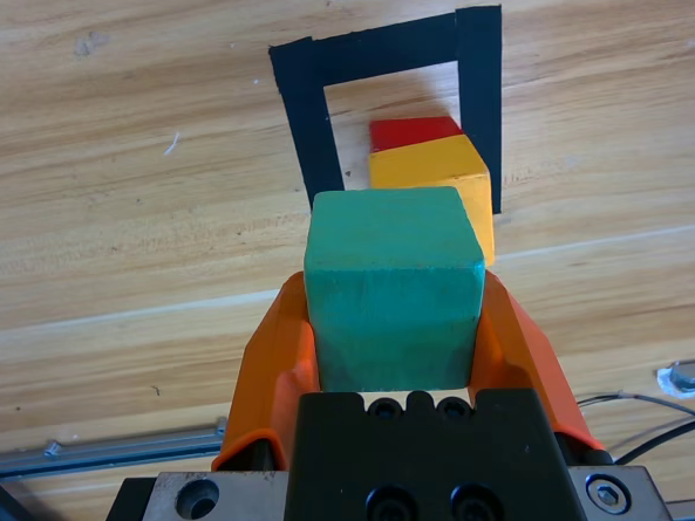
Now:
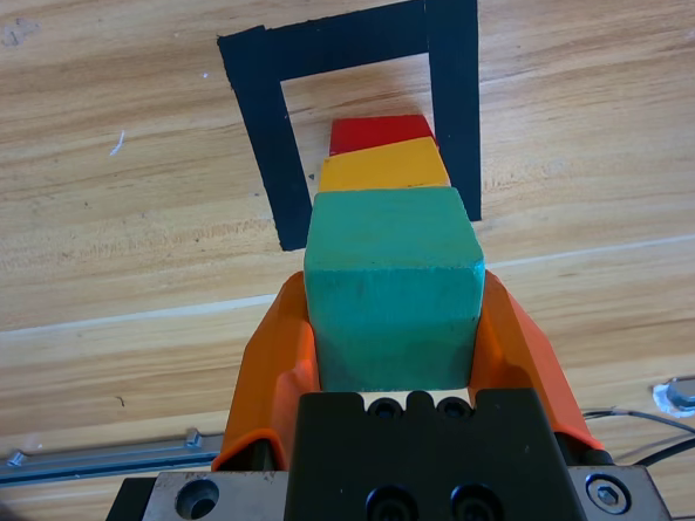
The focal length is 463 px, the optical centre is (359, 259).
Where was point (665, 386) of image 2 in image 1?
[668, 370]
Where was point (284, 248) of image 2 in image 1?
hidden
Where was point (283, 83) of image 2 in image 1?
[326, 88]
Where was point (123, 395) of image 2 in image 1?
[159, 384]
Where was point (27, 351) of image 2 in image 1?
[71, 342]
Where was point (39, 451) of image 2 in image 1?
[74, 441]
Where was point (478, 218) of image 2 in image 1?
[498, 211]
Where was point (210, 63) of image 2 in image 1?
[261, 70]
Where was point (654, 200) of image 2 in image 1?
[657, 194]
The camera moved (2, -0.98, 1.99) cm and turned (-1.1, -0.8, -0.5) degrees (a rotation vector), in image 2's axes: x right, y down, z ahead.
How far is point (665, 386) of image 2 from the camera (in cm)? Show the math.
Same point in image 1: (668, 370)
Lens distortion: small
Corrected for the turn = (668, 370) rotated by (1.1, 0.8, 0.5) degrees = (675, 364)
Disparity in y = 364 − 386 = -22 px
Pixels from centre = 364 − 259 = 105 px
Depth = (focal length × move down − pixels from centre × move ahead) ÷ disparity = (463 × (-0.98) − 105 × 1.99) ÷ (-22) = (-453.74 − 208.95) ÷ (-22) = -662.69 ÷ (-22) = 30.1 cm
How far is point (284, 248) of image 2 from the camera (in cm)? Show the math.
Same point in image 1: hidden, so can't triangulate
Depth by eye ≈ 23.9 cm
